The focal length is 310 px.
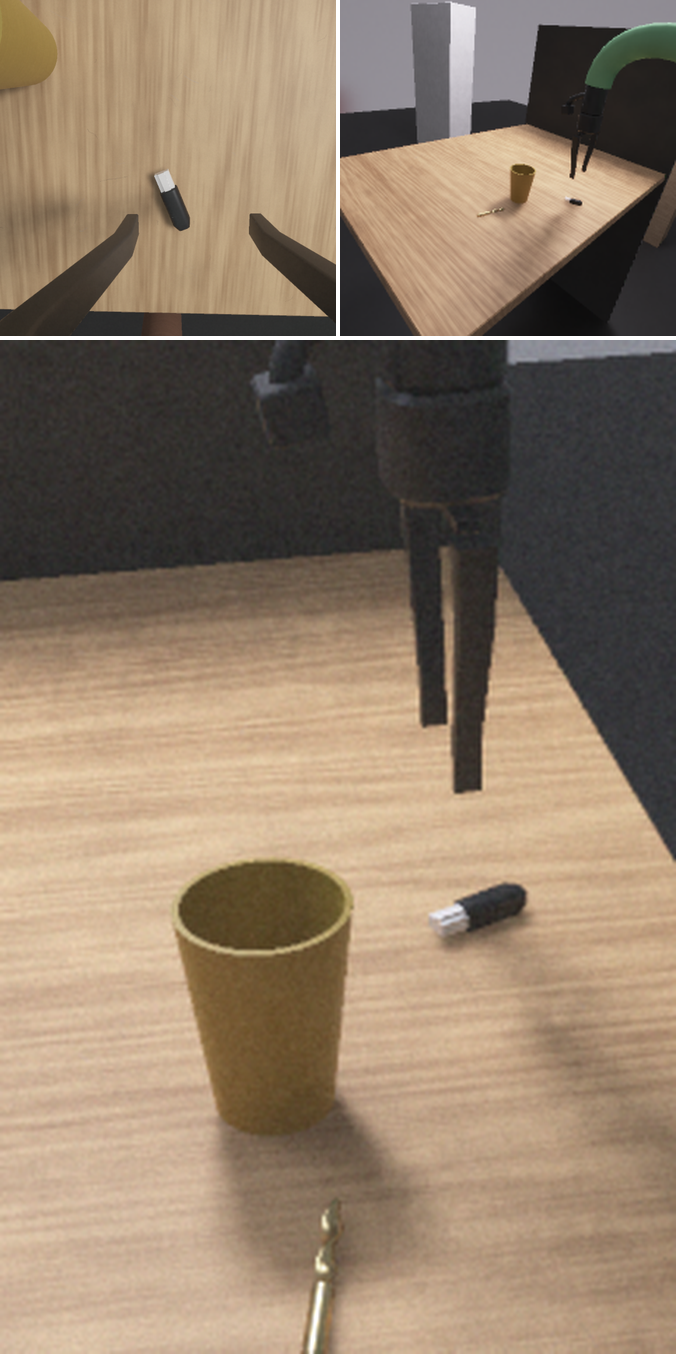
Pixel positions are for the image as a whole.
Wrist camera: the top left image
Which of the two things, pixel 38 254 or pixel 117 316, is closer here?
pixel 38 254

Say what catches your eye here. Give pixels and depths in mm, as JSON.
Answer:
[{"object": "cup", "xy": [10, 51], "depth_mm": 154}, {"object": "plug", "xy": [173, 200], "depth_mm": 239}]

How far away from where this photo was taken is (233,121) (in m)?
0.24

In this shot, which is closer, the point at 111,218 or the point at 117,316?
the point at 111,218

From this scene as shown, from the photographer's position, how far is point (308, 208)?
25.4 centimetres

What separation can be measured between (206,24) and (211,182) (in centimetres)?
12.1

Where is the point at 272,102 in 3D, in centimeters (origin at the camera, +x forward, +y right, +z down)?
(23.7, 8.2, -5.1)

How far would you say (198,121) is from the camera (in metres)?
0.24

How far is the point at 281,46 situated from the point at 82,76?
0.501 feet

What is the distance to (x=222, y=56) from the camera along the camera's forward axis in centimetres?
23.1

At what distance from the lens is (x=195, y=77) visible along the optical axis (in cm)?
23.4

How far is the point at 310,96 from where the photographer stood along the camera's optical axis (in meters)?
0.23

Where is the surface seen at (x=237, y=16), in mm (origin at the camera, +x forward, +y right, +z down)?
(225, 52, -112)

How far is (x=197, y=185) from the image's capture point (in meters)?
0.25

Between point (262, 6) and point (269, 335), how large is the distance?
1445 mm

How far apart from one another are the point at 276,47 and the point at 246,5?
3.8 centimetres

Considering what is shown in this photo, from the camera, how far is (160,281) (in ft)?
0.89
